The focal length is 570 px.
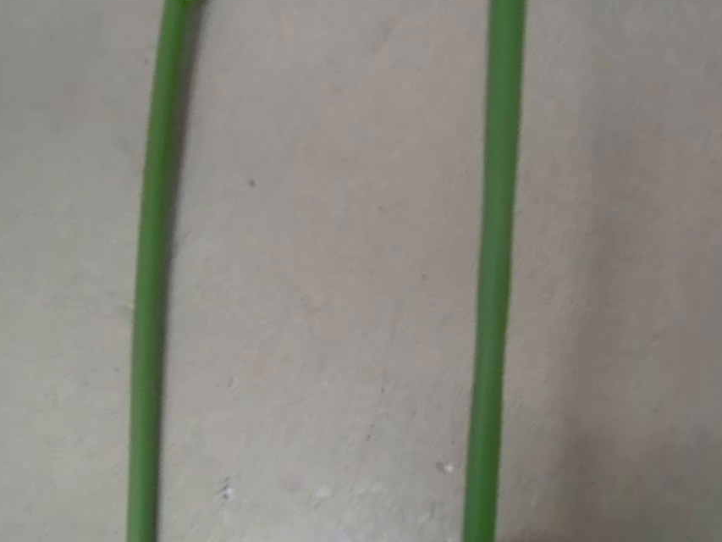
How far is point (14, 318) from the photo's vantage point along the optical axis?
0.150 metres

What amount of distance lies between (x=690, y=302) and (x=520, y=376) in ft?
0.111

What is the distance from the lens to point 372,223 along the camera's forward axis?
0.395 ft

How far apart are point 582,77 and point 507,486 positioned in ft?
0.247

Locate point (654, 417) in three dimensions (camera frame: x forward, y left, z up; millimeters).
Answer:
(94, -54, -25)

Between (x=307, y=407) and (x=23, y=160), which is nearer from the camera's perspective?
(x=307, y=407)

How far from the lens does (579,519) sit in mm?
96

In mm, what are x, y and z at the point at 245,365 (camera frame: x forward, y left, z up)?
(126, 23, -19)

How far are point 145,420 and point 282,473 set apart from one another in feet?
0.107

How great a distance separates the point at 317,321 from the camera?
0.122 meters

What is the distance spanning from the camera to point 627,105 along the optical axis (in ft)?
0.345

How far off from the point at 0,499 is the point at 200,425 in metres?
0.052

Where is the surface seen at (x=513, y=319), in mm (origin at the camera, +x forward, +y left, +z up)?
(106, -30, -9)

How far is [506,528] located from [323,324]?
0.172ft

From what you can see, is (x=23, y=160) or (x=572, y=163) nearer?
(x=572, y=163)

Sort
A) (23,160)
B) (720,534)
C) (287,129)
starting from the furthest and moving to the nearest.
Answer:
(23,160)
(287,129)
(720,534)

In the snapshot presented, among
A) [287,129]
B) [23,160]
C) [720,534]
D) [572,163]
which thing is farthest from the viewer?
[23,160]

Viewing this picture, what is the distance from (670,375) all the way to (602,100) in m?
0.051

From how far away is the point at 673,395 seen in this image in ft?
0.307

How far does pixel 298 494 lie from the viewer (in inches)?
4.62

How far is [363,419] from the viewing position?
11.5 cm

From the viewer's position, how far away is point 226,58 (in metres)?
0.139

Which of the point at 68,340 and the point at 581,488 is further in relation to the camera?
the point at 68,340
